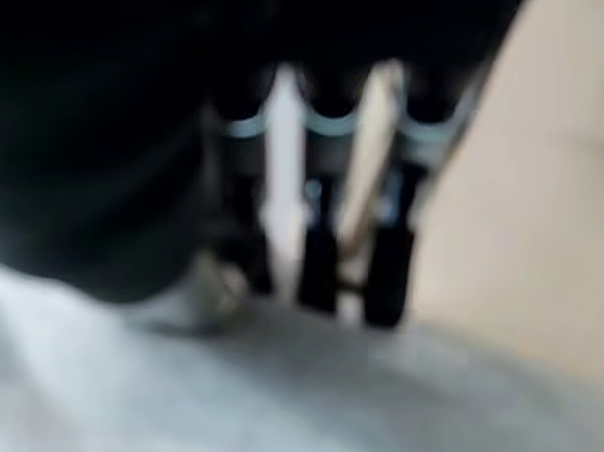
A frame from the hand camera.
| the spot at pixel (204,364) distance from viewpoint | 0.106 meters. |
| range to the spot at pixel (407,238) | 0.113 meters. |
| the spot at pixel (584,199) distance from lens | 0.434 meters. |
